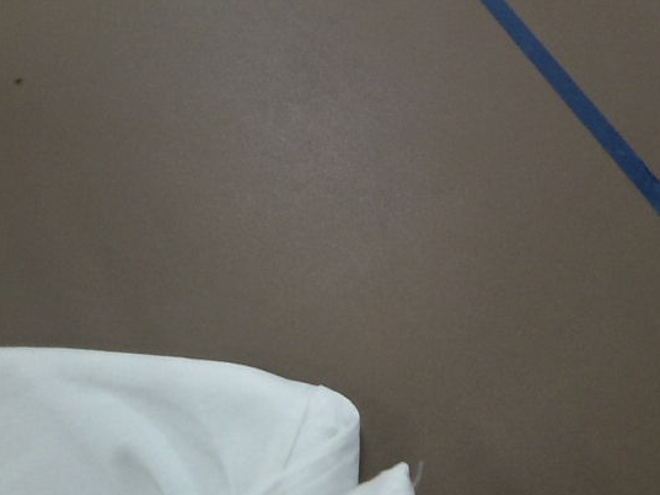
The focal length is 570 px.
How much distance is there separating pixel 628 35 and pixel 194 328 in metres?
0.237

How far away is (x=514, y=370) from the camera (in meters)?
0.213

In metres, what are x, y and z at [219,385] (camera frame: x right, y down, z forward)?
(-0.040, 0.050, 0.207)

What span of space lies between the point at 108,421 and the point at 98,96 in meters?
0.149

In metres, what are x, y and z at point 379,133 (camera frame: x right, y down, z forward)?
(0.022, -0.051, 0.253)

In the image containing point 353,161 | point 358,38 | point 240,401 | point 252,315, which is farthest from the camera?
point 358,38

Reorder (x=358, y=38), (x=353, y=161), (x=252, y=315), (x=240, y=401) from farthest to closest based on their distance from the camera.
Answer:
1. (x=358, y=38)
2. (x=353, y=161)
3. (x=252, y=315)
4. (x=240, y=401)

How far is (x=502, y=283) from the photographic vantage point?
225 millimetres

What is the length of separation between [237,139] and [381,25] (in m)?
0.090

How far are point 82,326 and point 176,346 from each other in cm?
4.0

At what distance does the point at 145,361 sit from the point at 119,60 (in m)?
0.148

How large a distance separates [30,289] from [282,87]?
13.9cm

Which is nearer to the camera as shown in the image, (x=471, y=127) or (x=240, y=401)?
(x=240, y=401)

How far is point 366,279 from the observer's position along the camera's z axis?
229 millimetres

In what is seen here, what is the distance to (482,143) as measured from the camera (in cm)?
24.8

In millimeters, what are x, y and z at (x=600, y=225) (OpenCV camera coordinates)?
(111, -9, 231)

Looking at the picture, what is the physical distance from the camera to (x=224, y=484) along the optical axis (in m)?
0.195

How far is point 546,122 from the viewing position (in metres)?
0.249

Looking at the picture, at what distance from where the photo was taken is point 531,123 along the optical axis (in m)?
0.250

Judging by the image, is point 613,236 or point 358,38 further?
point 358,38

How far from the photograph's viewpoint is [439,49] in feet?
0.875

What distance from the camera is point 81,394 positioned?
21.9 cm

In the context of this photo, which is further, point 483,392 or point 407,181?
point 407,181
